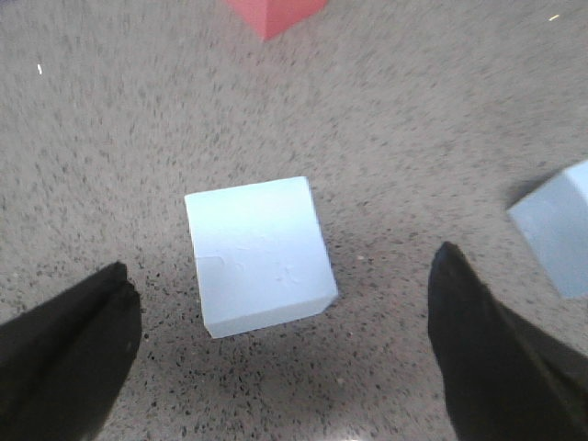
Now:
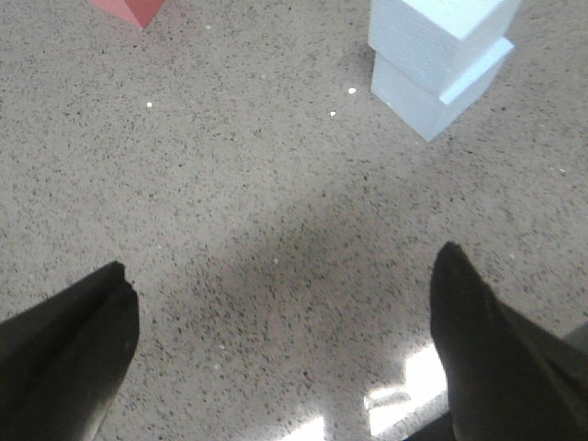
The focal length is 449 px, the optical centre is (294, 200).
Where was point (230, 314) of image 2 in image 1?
[260, 430]
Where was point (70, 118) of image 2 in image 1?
[145, 100]
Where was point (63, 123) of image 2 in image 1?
[135, 103]
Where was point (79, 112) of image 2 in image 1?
[158, 99]
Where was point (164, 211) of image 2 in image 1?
hidden
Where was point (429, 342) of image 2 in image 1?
out of view
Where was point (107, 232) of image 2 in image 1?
[138, 255]
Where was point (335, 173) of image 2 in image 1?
hidden
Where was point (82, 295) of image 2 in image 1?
on the gripper
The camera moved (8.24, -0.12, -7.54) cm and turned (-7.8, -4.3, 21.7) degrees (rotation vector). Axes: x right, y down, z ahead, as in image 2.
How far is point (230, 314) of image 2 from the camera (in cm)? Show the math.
Same point in image 1: (260, 430)
Lens distortion: small
Without the rotation = (260, 430) rotated by (7.8, 4.3, -21.7) degrees = (366, 350)
Disparity in x = 366 − 230 = 136 px
Pixels from centre = 366 − 294 = 72 px
Depth = (focal length × move right − pixels from centre × move ahead) ÷ disparity = (449 × 8.24 − 72 × (-7.54)) ÷ 136 = (3699.76 − (-542.88)) ÷ 136 = 4242.64 ÷ 136 = 31.2 cm
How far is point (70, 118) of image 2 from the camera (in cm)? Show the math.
Same point in image 1: (145, 100)
Lens distortion: small
Without the rotation = (145, 100) rotated by (7.8, 4.3, -21.7) degrees = (139, 96)
Disparity in x = 139 − 70 = 69 px
Pixels from centre = 139 − 294 = -155 px
Depth = (focal length × move right − pixels from centre × move ahead) ÷ disparity = (449 × 8.24 − (-155) × (-7.54)) ÷ 69 = (3699.76 − 1168.7) ÷ 69 = 2531.06 ÷ 69 = 36.7 cm
